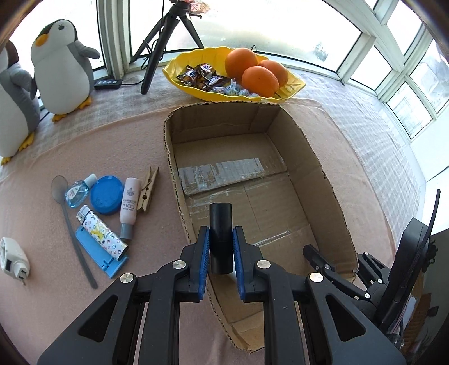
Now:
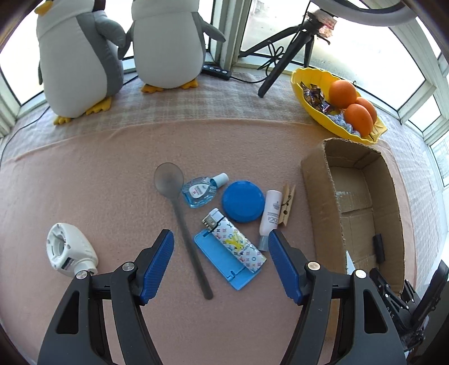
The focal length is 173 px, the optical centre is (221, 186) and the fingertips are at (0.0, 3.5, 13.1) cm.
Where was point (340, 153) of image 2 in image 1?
[213, 120]
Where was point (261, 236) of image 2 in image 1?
[121, 224]
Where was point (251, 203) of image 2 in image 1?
[110, 195]
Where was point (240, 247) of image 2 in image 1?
[102, 236]
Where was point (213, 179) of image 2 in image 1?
[84, 180]
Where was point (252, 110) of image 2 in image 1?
[132, 109]
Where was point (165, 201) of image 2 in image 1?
[59, 207]
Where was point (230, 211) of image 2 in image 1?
[94, 205]
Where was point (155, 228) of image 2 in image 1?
[55, 230]
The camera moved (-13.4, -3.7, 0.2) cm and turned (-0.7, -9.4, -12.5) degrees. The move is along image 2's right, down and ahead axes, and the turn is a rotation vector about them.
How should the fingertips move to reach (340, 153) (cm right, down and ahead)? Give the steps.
Match in image 1: (213, 120)
Lens distortion: too large to triangulate
Depth: about 21.3 cm
Right of the camera: about 18.0 cm
Down from the camera: about -5.0 cm
From the fingertips = (right, down, depth) - fingertips = (18.0, -5.0, 21.3) - (0.0, 3.5, 13.1) = (18.0, -8.5, 8.2) cm
Between the fingers? no
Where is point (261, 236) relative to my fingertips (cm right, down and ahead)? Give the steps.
Match in image 1: (121, 224)
Lens distortion: too large to triangulate
Depth: about 18.1 cm
Right of the camera: about 4.5 cm
Down from the camera: about 5.5 cm
From the fingertips = (right, down, depth) - fingertips = (4.5, 5.5, 18.1) - (0.0, 3.5, 13.1) = (4.5, 2.0, 5.0) cm
Between the fingers? no
